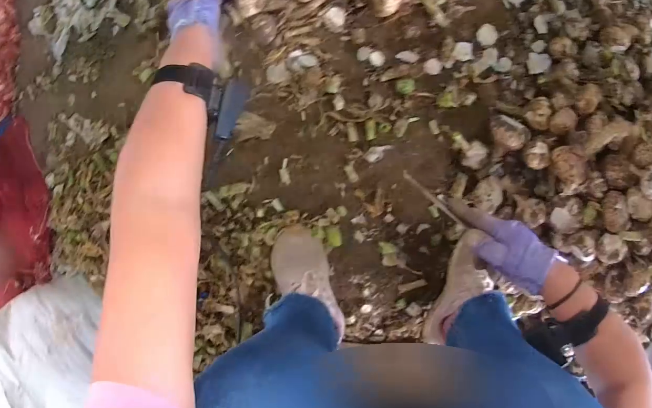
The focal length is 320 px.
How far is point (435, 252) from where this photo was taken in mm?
523

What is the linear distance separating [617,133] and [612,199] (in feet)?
0.30

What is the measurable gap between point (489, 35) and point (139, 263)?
489mm

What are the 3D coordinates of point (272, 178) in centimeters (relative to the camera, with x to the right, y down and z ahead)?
(-8.4, -4.0, 50.7)

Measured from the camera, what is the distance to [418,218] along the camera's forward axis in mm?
503

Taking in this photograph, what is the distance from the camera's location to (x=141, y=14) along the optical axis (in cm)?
42.8

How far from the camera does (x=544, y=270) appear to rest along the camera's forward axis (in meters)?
0.29

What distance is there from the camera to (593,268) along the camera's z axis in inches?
14.28

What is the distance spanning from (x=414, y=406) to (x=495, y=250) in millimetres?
187

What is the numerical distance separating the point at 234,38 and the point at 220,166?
0.683 ft

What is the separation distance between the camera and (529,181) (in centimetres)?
40.7

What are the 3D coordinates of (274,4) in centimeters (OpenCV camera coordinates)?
(-7.6, -27.1, 37.9)

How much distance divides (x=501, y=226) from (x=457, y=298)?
0.579 feet

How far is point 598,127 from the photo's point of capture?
31.8cm

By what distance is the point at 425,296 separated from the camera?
0.56m

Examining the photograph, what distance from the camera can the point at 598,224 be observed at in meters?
0.33

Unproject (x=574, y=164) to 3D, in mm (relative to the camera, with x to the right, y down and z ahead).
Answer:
(317, -43, 321)

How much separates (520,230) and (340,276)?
325 millimetres
